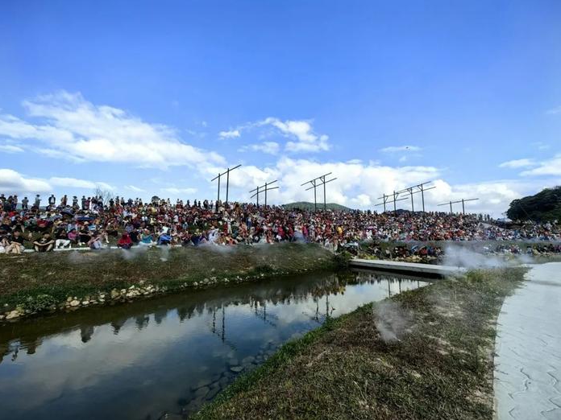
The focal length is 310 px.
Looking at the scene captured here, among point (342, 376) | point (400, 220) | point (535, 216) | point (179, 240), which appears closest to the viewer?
point (342, 376)

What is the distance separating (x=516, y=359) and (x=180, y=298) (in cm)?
1383

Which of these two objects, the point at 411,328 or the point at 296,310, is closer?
the point at 411,328

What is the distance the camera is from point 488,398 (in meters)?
5.06

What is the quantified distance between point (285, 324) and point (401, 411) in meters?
7.48

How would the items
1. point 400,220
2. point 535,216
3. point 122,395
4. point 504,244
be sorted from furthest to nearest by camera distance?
1. point 535,216
2. point 400,220
3. point 504,244
4. point 122,395

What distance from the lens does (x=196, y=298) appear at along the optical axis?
1583 centimetres

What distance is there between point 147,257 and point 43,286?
18.3 ft

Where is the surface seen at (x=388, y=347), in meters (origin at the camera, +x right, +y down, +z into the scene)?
(2.49, 3.21, 7.10)

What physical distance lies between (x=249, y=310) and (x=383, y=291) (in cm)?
842

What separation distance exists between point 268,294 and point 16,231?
15.7 m

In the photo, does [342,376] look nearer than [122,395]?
Yes

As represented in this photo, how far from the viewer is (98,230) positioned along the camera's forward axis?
69.0 feet

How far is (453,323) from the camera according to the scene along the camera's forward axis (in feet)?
29.4

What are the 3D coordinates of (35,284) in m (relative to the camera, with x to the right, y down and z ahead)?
(-11.19, 3.41, 13.96)

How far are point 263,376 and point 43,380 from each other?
574 cm

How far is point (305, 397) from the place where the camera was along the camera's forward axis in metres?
5.17

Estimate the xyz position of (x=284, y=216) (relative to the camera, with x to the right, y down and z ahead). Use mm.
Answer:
(515, 840, 36157)

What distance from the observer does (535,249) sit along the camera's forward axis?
35665 mm

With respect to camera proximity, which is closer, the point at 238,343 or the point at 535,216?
the point at 238,343

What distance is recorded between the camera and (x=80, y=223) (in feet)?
69.6

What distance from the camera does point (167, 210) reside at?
1125 inches

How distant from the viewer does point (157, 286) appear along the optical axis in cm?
1688
